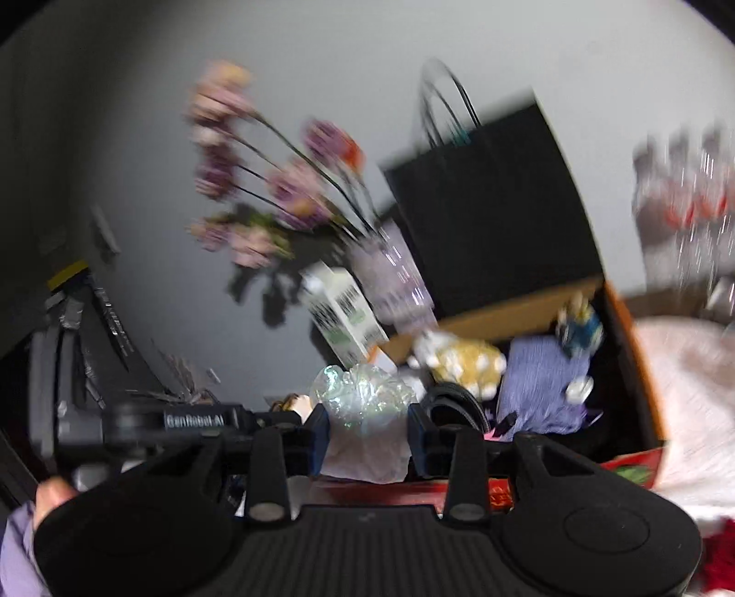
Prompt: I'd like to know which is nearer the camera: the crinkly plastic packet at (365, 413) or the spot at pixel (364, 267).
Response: The crinkly plastic packet at (365, 413)

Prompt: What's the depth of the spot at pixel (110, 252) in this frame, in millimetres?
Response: 1495 mm

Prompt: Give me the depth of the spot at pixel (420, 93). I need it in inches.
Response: 16.9 in

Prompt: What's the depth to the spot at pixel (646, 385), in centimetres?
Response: 19.1 cm

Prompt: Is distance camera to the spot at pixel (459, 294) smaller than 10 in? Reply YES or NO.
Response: NO

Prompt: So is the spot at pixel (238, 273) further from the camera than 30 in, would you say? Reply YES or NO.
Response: YES

